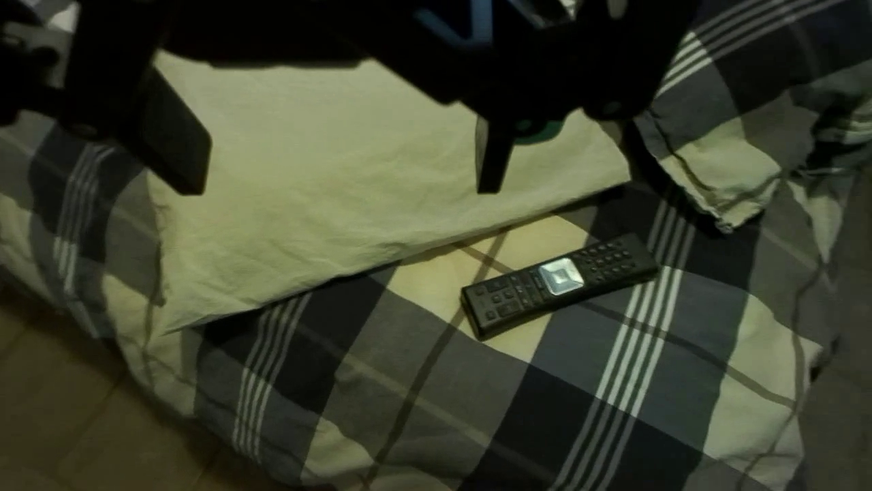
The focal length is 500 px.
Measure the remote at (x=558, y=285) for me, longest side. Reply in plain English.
A ruler laid along the remote at (x=558, y=285) would read about 7.4 in.
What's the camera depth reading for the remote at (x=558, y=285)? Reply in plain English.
From the lens, the remote at (x=558, y=285) is about 18.5 in away.
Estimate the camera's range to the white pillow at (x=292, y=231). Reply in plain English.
In camera coordinates, the white pillow at (x=292, y=231) has a depth of 18.5 in.
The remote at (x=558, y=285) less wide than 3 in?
Yes.
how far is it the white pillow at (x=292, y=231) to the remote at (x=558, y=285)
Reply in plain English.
A straight line from the white pillow at (x=292, y=231) to the remote at (x=558, y=285) would be 10.0 in long.
